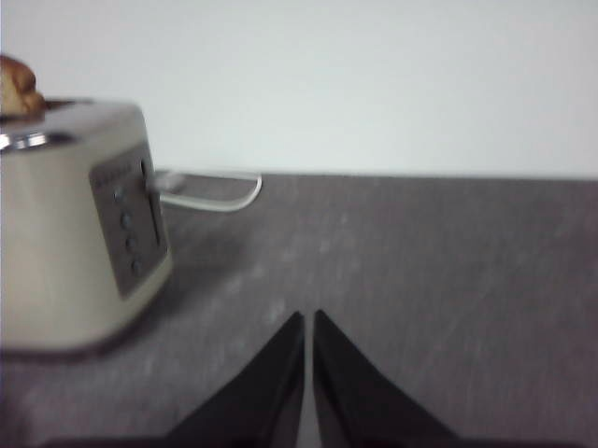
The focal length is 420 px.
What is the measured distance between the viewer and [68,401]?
0.959 ft

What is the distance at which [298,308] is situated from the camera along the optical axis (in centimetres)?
38.6

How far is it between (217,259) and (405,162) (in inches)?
14.98

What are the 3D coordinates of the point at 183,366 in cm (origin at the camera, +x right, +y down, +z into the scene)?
(-9.4, 11.0, 32.2)

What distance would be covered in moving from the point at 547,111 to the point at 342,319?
497mm

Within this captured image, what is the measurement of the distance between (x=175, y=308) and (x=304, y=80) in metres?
0.434

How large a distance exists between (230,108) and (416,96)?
0.304m

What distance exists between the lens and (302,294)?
15.93 inches

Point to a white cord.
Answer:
(221, 207)

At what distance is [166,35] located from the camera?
26.66 inches

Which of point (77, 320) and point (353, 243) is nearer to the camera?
point (77, 320)

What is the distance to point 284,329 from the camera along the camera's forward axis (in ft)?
0.354

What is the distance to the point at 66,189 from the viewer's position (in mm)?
272

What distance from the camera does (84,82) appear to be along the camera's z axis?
0.732m

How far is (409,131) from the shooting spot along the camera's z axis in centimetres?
68.2

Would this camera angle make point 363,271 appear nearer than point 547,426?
No

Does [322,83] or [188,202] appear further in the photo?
[322,83]

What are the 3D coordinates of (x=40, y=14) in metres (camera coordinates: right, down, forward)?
(-0.438, -0.344, 0.692)
